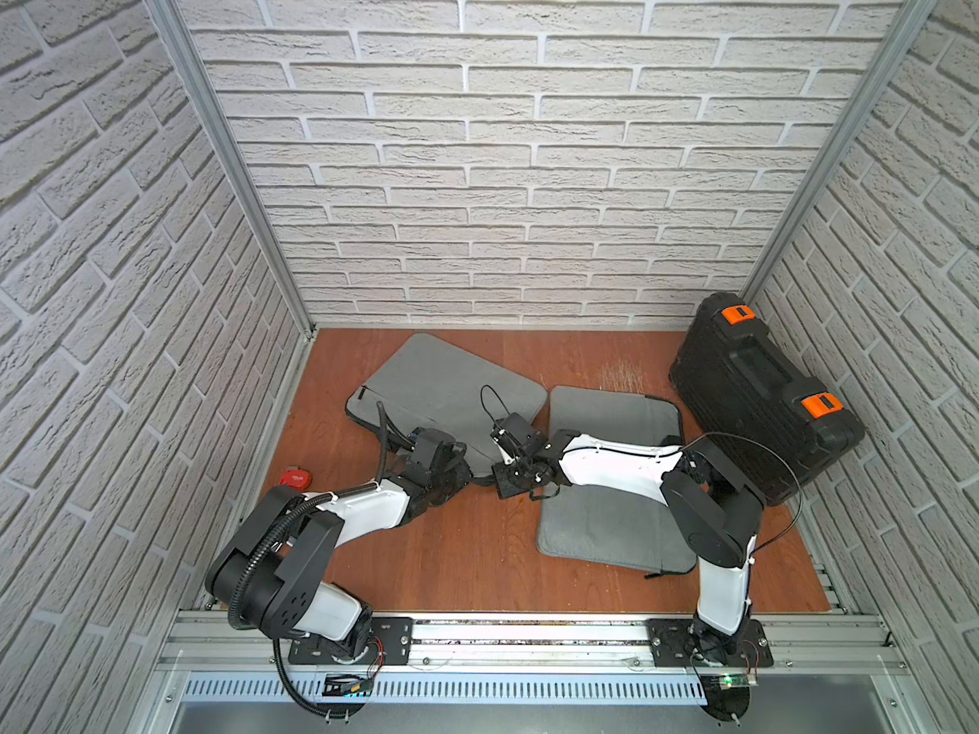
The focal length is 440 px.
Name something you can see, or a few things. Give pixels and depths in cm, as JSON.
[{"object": "aluminium base rail", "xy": [446, 643], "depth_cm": 76.5}, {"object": "grey laptop sleeve", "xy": [635, 531], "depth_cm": 84.6}, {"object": "black plastic tool case", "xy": [733, 379], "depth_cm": 87.7}]
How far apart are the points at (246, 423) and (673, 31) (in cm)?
112.3
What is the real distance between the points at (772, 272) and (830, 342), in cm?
26.6
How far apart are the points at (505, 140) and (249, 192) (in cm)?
54.9
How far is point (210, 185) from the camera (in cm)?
85.3
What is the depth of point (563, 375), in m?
1.141
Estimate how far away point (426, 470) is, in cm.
71.9
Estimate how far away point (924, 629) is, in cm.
70.3
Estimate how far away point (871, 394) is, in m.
0.794
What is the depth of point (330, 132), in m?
0.873
